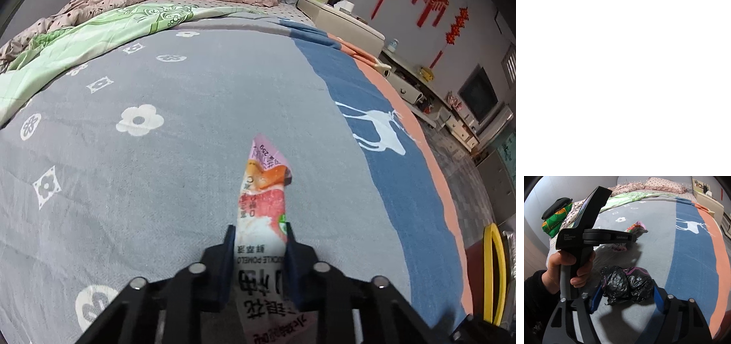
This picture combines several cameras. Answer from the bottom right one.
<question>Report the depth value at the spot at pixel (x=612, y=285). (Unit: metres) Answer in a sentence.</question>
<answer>The distance between the lens and the spot at pixel (x=612, y=285) is 0.095 m.</answer>
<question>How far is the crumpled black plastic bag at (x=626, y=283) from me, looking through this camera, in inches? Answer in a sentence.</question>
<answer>The camera sees the crumpled black plastic bag at (x=626, y=283) at a depth of 3.8 in.</answer>
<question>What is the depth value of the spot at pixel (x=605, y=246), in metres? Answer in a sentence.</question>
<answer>The z-distance from the camera to the spot at pixel (x=605, y=246) is 0.222 m.</answer>
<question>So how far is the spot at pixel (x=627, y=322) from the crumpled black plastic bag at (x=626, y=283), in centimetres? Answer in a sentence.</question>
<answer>Between the spot at pixel (x=627, y=322) and the crumpled black plastic bag at (x=626, y=283), the distance is 7.4 cm.</answer>
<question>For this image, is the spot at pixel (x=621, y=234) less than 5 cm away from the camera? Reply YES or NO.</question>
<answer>NO</answer>
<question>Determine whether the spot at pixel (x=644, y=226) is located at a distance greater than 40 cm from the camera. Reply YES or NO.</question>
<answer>NO</answer>
